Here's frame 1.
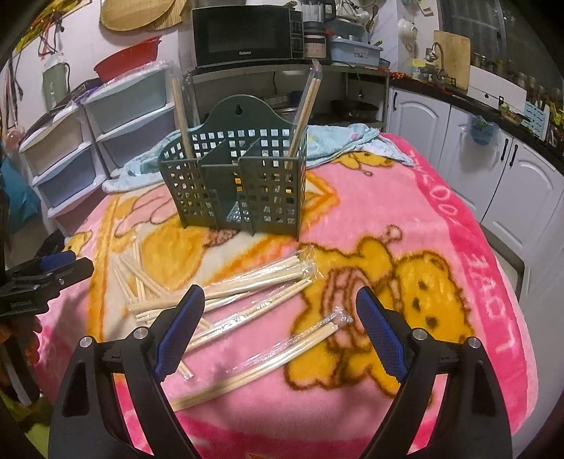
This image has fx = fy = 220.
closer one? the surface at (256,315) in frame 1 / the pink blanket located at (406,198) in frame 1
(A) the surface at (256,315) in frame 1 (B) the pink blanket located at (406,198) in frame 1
(A)
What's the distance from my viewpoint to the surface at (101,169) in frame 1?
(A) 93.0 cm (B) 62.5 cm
(B)
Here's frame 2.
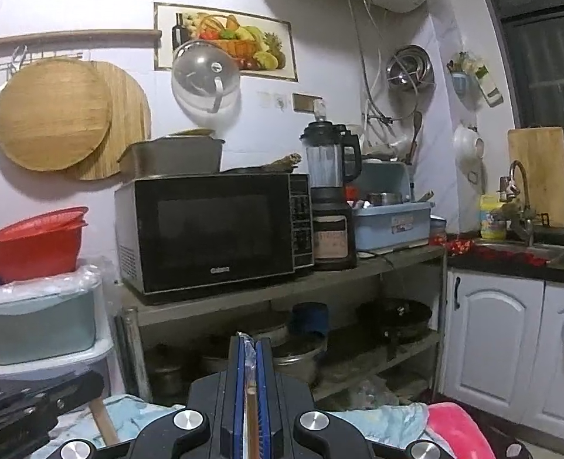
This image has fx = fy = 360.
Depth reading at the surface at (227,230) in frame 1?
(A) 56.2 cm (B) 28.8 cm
(B)
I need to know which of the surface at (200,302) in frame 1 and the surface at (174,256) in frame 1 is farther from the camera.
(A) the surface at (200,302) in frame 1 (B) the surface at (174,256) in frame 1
(B)
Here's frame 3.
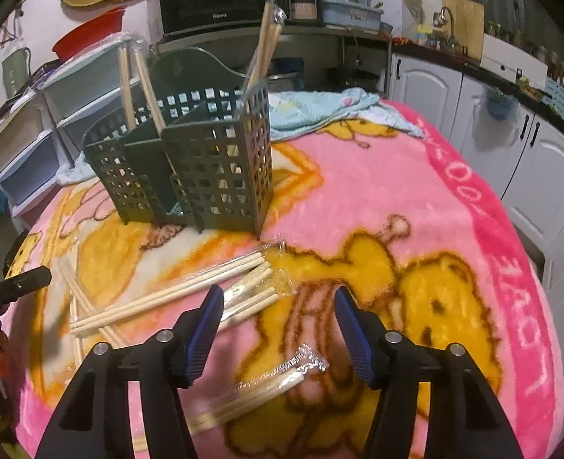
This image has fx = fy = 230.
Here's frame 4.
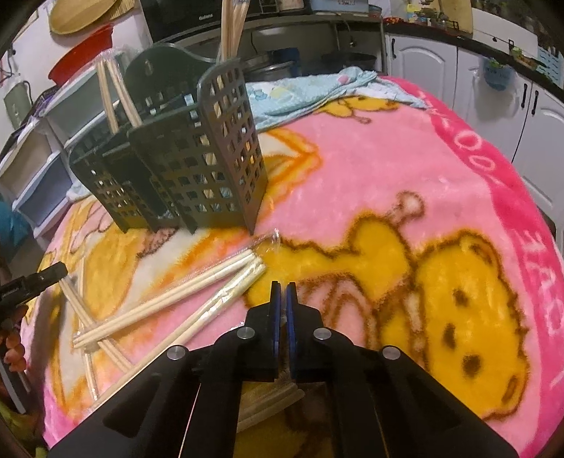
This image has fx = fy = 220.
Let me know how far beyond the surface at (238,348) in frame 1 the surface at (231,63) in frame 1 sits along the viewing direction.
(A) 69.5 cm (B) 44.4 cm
(B)
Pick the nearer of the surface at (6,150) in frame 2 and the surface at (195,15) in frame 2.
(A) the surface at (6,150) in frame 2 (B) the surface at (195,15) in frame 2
(A)
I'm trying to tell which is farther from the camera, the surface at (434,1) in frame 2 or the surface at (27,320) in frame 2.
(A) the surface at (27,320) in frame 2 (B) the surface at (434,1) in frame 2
(B)
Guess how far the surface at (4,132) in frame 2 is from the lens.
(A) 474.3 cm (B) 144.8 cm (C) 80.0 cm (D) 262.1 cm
(C)
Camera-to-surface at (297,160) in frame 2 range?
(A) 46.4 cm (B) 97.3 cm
(B)
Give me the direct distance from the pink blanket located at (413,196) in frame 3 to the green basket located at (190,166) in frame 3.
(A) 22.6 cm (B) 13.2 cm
(A)
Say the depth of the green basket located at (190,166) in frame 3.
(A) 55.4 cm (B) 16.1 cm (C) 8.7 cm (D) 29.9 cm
(B)
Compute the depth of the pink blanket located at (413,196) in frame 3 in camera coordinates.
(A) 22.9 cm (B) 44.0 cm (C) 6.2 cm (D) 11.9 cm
(A)
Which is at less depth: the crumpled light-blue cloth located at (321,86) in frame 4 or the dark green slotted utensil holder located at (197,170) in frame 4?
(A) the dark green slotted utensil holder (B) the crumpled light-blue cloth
(A)
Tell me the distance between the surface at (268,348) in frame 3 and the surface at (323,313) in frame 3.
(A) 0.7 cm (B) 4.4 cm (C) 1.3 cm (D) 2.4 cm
(B)
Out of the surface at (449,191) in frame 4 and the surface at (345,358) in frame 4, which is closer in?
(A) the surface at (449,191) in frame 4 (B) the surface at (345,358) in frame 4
(B)
